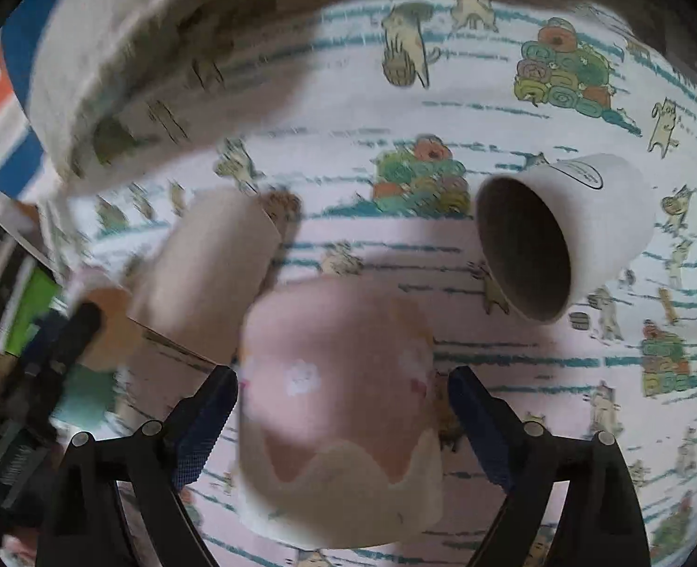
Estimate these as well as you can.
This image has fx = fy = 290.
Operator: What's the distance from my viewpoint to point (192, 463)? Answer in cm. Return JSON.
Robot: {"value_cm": 6.5}
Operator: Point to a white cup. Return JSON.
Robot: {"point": [563, 235]}
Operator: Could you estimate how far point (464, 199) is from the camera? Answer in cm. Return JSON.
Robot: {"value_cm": 19.6}
